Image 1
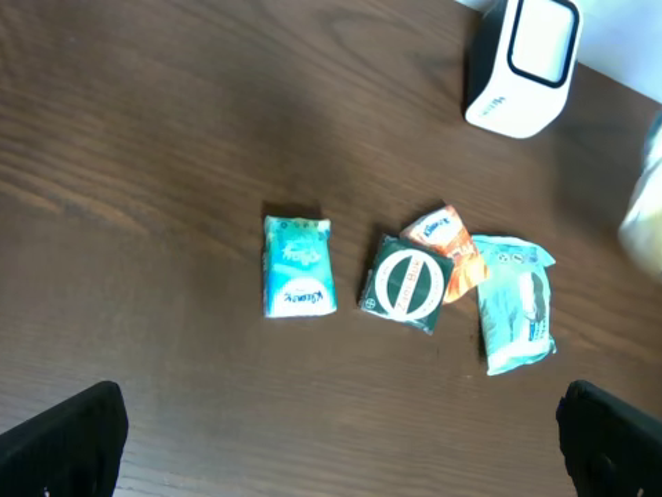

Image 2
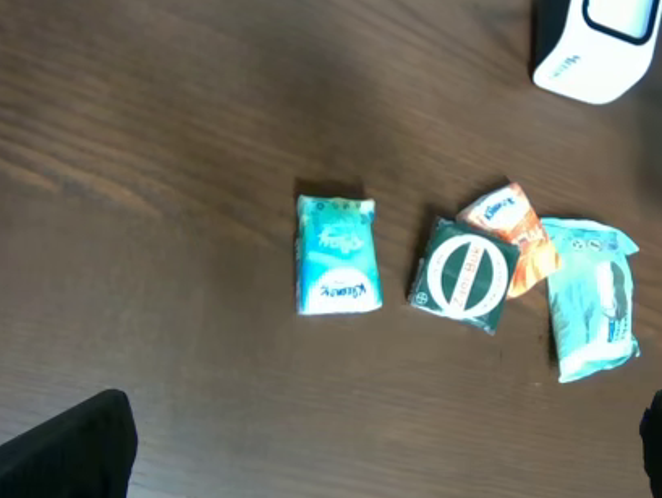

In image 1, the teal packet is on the right.
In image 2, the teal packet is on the right.
